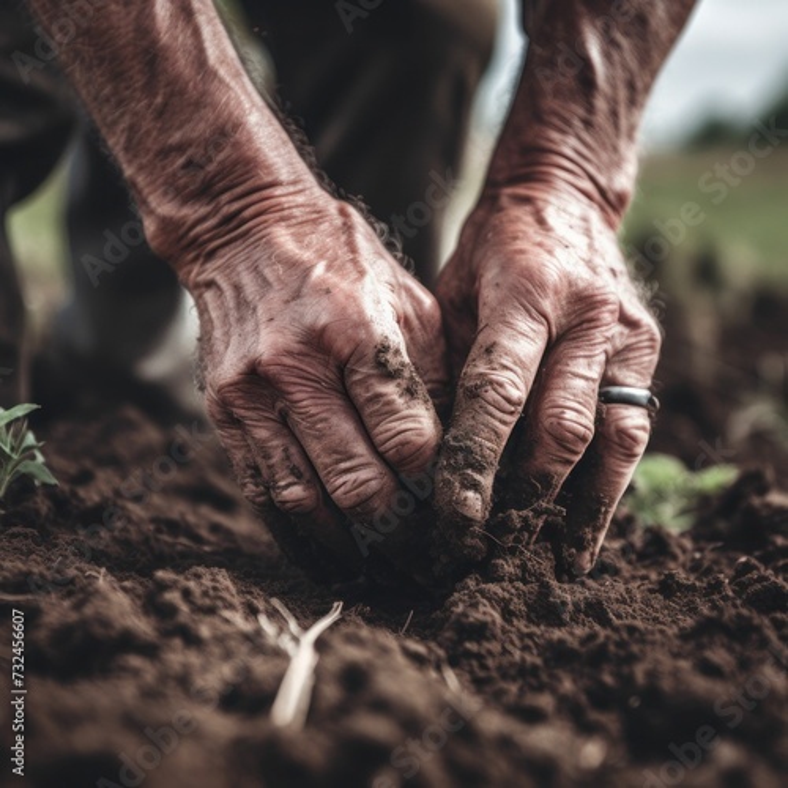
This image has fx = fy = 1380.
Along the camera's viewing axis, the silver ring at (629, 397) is 52 centimeters out.
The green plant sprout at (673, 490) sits 64 centimeters from the camera.
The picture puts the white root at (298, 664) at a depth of 41 centimeters.
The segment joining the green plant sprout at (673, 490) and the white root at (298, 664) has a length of 28 centimeters.
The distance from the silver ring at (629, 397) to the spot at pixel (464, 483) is 8 centimeters.
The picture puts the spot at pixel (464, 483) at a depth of 47 centimeters.
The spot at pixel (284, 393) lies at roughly 49 centimeters from the camera.
